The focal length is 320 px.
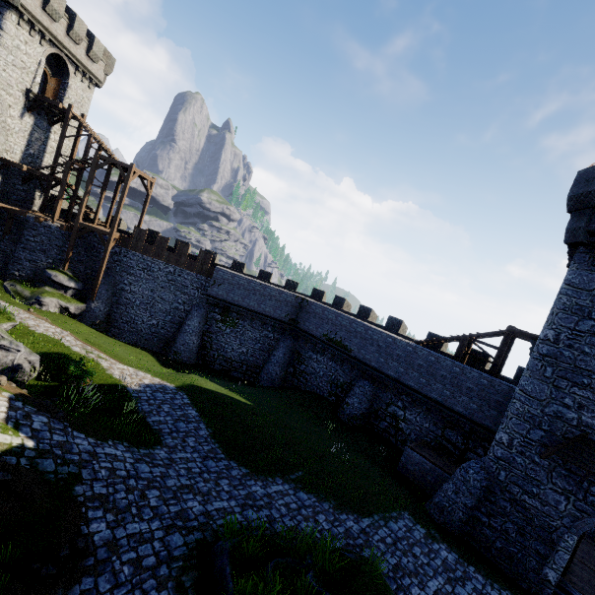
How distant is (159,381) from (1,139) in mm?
24161

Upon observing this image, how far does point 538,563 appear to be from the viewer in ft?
40.5

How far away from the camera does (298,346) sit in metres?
27.6

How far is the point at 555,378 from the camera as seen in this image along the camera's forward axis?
43.3ft

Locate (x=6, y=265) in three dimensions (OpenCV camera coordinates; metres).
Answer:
(-24.17, -2.63, 26.04)

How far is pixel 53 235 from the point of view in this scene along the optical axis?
26562mm

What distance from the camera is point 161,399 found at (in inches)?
626

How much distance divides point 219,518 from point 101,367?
11.2m

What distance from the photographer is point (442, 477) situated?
16302 mm

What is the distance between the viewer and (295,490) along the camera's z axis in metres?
12.8

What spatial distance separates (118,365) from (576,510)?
22.2m

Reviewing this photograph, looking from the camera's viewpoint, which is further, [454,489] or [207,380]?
[207,380]

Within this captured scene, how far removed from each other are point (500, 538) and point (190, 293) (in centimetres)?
2568

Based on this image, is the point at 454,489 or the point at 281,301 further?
the point at 281,301

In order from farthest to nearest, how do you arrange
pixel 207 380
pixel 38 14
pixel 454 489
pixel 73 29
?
pixel 73 29, pixel 38 14, pixel 207 380, pixel 454 489

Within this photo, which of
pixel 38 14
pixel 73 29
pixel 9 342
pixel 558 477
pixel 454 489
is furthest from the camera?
pixel 73 29

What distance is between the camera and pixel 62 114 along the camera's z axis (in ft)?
94.8

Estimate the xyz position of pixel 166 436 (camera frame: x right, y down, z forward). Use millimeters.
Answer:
(-5502, 5885, 13139)

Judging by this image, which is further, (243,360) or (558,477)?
(243,360)

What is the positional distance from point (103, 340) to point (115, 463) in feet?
57.1

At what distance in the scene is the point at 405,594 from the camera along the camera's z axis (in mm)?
10027

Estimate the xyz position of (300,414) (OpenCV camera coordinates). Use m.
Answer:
(0.22, 7.70, 20.59)

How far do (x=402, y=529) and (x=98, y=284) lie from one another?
2754 centimetres
